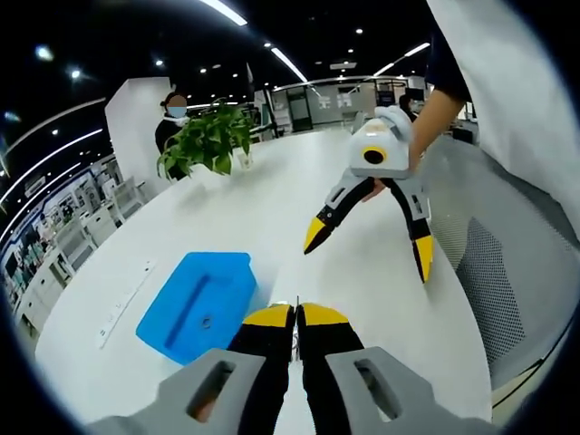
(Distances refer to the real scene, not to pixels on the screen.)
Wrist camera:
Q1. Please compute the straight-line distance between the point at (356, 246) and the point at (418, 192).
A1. 136 mm.

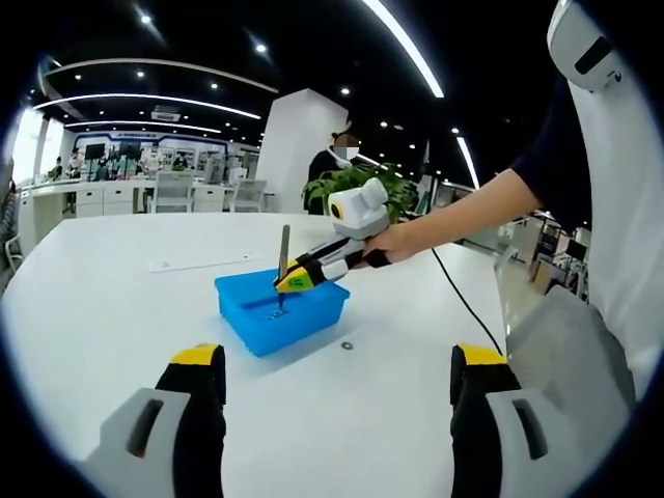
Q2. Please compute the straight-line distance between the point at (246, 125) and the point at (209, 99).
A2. 1446 mm.

